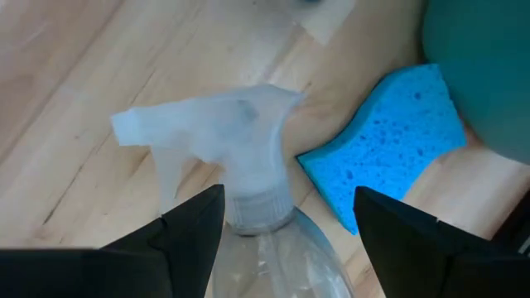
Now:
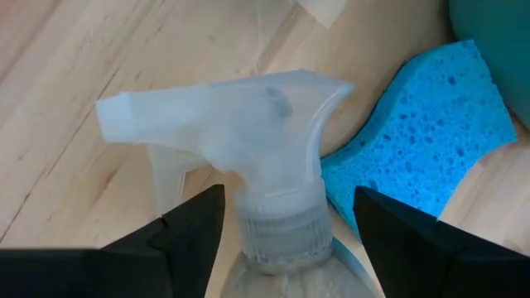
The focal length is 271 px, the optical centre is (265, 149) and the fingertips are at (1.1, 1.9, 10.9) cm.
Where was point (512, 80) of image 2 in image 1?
[464, 99]
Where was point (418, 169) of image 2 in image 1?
[386, 164]
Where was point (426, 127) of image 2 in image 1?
[394, 131]
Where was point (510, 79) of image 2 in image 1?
[465, 97]
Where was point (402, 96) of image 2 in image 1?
[377, 106]
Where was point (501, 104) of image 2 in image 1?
[456, 117]
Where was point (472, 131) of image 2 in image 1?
[431, 136]
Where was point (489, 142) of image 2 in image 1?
[443, 146]
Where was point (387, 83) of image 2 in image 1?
[367, 93]
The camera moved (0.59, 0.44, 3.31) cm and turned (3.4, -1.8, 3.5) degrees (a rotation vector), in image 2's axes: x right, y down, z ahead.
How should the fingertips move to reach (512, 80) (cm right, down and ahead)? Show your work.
Match in image 1: (464, 99)
Lens distortion: small
Without the rotation = (464, 99) rotated by (-3.4, 1.8, -3.5) degrees = (472, 102)
Shift in x = 472 − 512 = -40 px
Pixels from centre = 472 − 265 = 207 px
Depth = (focal length × move right − pixels from centre × move ahead) / shift = (271 × 0.59 − 207 × 3.31) / (-40) = (159.89 − 685.17) / (-40) = -525.28 / (-40) = 13.1 cm
Right of the camera ≈ 12.1 cm
Down from the camera ≈ -3.4 cm
From the fingertips = (right, down, depth) − fingertips = (12.1, -3.4, 13.1) − (1.1, 1.9, 10.9) = (11.0, -5.3, 2.2) cm
If I closed now, would that point be between the fingertips? no
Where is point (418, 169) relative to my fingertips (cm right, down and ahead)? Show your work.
Match in image 1: (386, 164)
Lens distortion: small
Without the rotation = (386, 164) rotated by (-3.4, 1.8, -3.5) degrees = (398, 173)
Shift in x = 398 − 418 = -20 px
Pixels from centre = 398 − 265 = 133 px
Depth = (focal length × move right − pixels from centre × move ahead) / shift = (271 × 0.59 − 133 × 3.31) / (-20) = (159.89 − 440.23) / (-20) = -280.34 / (-20) = 14.0 cm
Right of the camera = (x − centre x) × depth / focal length = (418 − 265) × 14.0 / 271 = 7.9 cm
Down from the camera = (y − centre y) × depth / focal length = (169 − 149) × 14.0 / 271 = 1.0 cm
From the fingertips = (right, down, depth) − fingertips = (7.9, 1.0, 14.0) − (1.1, 1.9, 10.9) = (6.8, -0.9, 3.1) cm
If I closed now, would that point be between the fingertips? no
